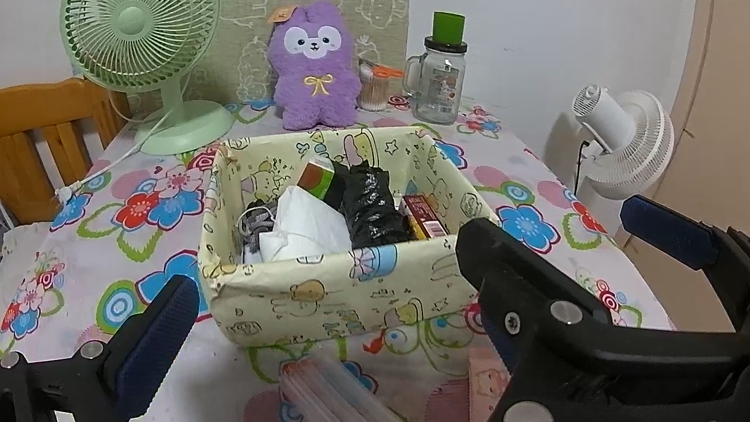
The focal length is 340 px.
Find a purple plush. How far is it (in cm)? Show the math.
Position in the image: (314, 71)
Endpoints: (274, 72), (356, 59)
Span in pixels = √((356 − 274)² + (72 − 59)²) = 83 px
Physical span ≈ 13.4 cm
Depth = focal length × physical span / span in pixels = 340 × 13.4 / 83 = 54.9 cm
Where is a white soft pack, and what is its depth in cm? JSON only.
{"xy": [306, 229], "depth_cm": 25.0}
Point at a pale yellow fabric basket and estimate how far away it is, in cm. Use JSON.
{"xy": [334, 292], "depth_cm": 19.3}
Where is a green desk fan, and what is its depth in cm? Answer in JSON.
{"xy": [140, 32], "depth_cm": 32.7}
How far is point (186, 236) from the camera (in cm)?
32.9
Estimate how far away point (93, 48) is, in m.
0.322
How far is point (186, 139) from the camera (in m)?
0.476
